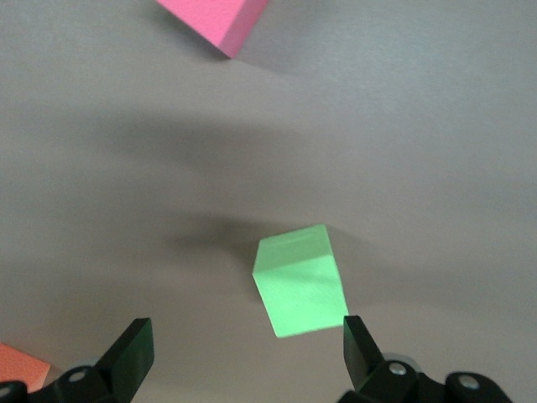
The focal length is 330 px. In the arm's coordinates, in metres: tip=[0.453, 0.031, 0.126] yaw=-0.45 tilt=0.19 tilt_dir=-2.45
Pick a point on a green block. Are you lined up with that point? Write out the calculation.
Green block: at (300, 281)
Spot straight below the gripper: (268, 228)
Offset right in the image ≈ 0.027 m
Offset up in the image ≈ -0.012 m
Image right, in the arm's axes = (cos(yaw), sin(yaw)) = (cos(-0.45), sin(-0.45)) = (0.900, -0.435)
Image up, in the arm's axes = (-sin(yaw), cos(yaw)) = (0.435, 0.900)
Move = offset right * image right + offset up * image up = 0.027 * (0.900, -0.435) + (-0.012) * (0.435, 0.900) = (0.019, -0.023) m
New position = tip + move = (0.453, 0.031) + (0.019, -0.023) = (0.472, 0.008) m
Length of the move = sqrt(0.019^2 + (-0.023)^2) = 0.030 m
Lined up (within 0.02 m)? 0.030 >= 0.02, so no
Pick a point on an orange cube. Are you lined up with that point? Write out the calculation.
Orange cube: at (17, 365)
Spot straight below the gripper: (268, 228)
Offset right in the image ≈ -0.268 m
Offset up in the image ≈ -0.158 m
Image right, in the arm's axes = (cos(yaw), sin(yaw)) = (cos(-0.45), sin(-0.45)) = (0.900, -0.435)
Image up, in the arm's axes = (-sin(yaw), cos(yaw)) = (0.435, 0.900)
Move = offset right * image right + offset up * image up = -0.268 * (0.900, -0.435) + (-0.158) * (0.435, 0.900) = (-0.310, -0.026) m
New position = tip + move = (0.453, 0.031) + (-0.310, -0.026) = (0.143, 0.005) m
Length of the move = sqrt((-0.310)^2 + (-0.026)^2) = 0.311 m
Lined up (within 0.02 m)? 0.311 >= 0.02, so no
